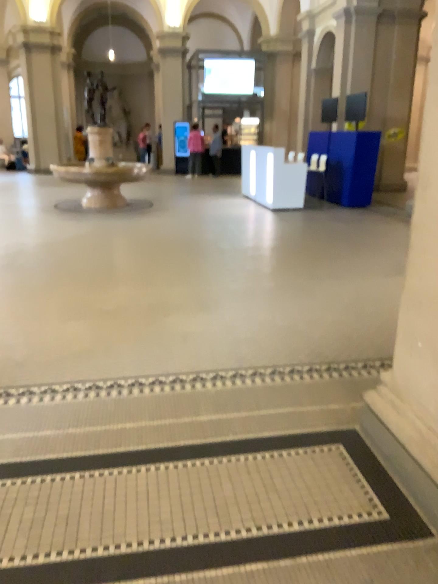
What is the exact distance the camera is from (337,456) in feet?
7.45

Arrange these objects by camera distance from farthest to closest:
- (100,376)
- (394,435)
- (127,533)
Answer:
(100,376) > (394,435) > (127,533)

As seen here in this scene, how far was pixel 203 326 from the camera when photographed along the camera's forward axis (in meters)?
3.81

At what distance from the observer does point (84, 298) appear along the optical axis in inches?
172

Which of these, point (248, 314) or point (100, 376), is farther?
point (248, 314)

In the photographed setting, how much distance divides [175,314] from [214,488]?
210cm

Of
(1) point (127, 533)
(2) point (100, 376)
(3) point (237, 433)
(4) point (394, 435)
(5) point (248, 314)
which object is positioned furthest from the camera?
(5) point (248, 314)

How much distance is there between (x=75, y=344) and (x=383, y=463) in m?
2.19

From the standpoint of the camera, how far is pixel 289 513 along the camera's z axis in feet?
6.34

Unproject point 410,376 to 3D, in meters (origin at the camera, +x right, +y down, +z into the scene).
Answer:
(0.82, 0.37, 2.11)

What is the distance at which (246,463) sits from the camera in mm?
2225

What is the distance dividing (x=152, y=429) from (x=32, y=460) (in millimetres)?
574

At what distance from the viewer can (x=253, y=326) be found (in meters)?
3.81

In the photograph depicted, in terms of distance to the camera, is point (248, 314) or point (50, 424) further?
point (248, 314)

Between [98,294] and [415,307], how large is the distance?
311 centimetres

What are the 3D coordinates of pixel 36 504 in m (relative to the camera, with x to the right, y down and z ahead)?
(-0.74, 0.86, 1.98)

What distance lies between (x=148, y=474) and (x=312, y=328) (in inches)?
78.1

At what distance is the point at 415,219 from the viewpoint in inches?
79.7

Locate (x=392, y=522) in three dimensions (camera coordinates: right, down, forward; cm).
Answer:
(66, 89, 189)

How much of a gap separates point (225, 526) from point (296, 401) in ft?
3.24

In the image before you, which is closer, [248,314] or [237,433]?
[237,433]

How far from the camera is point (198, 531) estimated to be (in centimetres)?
184

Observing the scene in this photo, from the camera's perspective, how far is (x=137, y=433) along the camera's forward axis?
243 centimetres
